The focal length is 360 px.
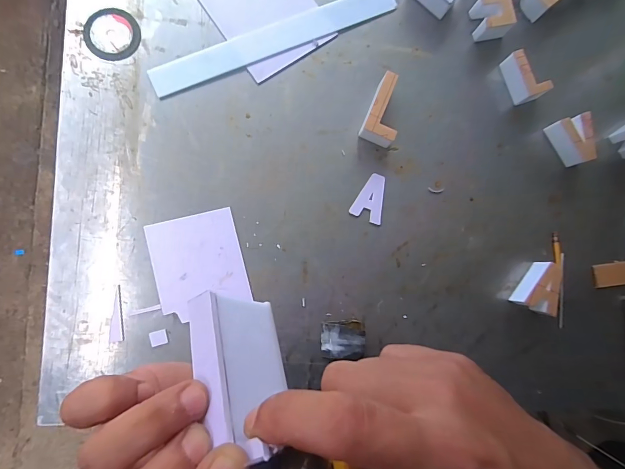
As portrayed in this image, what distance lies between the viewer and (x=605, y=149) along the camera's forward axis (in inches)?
27.73

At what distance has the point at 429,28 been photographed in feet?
2.232

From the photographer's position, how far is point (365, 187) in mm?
634

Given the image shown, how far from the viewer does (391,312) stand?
24.39 inches

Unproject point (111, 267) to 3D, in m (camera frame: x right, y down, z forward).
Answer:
(-0.323, 0.054, 0.578)

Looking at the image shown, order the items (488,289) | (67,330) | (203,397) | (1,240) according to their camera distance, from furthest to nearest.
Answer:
(1,240) → (488,289) → (67,330) → (203,397)

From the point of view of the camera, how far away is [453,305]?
0.628 meters

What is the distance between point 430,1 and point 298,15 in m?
0.245

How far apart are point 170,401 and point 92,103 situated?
0.621 meters

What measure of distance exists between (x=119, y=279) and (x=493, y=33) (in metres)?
0.794

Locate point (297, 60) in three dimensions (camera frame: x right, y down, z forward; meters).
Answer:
(-0.026, -0.309, 0.640)

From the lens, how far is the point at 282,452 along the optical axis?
5.19 inches

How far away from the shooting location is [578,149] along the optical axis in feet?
2.135

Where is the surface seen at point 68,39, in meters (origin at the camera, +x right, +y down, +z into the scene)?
(-0.407, -0.325, 0.603)

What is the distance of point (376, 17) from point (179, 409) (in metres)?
0.723

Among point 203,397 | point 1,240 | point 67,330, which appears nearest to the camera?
point 203,397

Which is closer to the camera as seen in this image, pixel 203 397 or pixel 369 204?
pixel 203 397

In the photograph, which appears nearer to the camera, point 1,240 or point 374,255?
point 374,255

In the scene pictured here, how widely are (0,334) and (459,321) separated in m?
1.515

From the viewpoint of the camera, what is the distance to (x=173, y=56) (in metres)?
0.619

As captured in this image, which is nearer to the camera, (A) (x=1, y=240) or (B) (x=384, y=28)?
(B) (x=384, y=28)

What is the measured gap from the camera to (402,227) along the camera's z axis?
632 millimetres

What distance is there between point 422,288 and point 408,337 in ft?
0.288
